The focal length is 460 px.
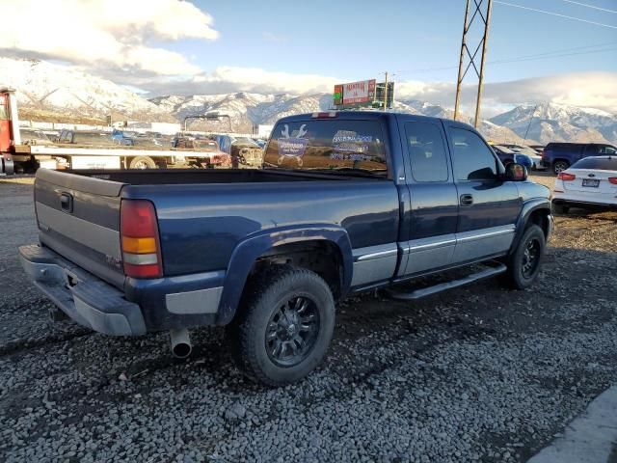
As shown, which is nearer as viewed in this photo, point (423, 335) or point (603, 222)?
point (423, 335)

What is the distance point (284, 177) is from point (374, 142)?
102 cm

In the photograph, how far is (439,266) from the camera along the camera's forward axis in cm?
426

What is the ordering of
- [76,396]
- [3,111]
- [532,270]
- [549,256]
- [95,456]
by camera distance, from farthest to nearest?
[3,111]
[549,256]
[532,270]
[76,396]
[95,456]

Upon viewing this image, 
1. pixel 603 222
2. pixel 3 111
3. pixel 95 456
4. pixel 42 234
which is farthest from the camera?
pixel 3 111

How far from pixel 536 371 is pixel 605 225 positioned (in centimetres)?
836

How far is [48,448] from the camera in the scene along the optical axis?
8.05 ft

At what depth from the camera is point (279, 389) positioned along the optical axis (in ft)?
10.4

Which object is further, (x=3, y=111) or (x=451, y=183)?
(x=3, y=111)

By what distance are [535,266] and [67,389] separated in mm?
5164

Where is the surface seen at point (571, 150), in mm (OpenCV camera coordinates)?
(14841, -4548, 26109)

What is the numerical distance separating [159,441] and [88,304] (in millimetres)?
856

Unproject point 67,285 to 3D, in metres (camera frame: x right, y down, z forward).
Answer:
(-1.66, 0.37, 3.17)

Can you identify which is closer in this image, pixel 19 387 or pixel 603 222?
pixel 19 387

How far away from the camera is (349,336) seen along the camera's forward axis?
4016 millimetres

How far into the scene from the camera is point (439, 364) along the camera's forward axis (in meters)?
3.60

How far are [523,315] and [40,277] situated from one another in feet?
14.4

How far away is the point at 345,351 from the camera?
12.3 ft

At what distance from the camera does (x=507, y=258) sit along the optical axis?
5348 mm

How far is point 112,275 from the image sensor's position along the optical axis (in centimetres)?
272

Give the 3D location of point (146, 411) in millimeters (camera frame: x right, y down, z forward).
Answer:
(-994, 1100, 2828)

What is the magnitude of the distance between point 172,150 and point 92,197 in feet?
54.3

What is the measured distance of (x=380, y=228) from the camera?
141 inches
